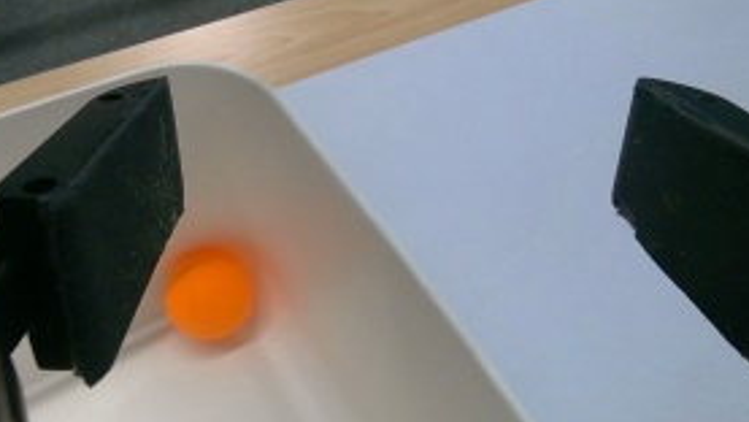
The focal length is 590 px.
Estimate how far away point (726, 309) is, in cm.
8.3
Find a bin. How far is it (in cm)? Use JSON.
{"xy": [358, 247], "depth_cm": 17.9}
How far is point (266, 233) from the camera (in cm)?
25.7
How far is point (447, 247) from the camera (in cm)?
32.9
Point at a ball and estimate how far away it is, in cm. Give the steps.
Location: (209, 293)
Edges: (209, 247), (209, 342)
Apparent size = 342 - 247 = 95 px
Real size ≈ 4.3 cm
Depth = focal length × real size / apparent size = 590 × 4.3 / 95 = 26.7 cm
